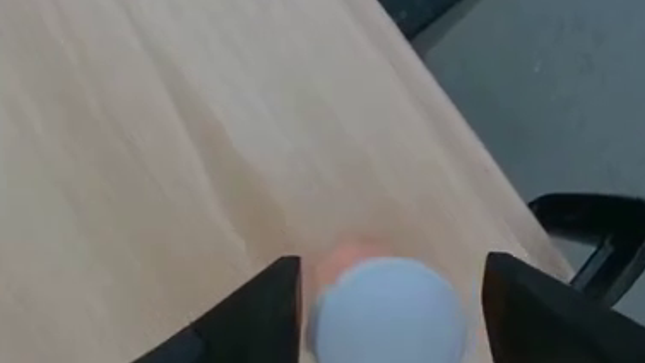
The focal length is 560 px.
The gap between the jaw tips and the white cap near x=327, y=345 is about 2.3 cm.
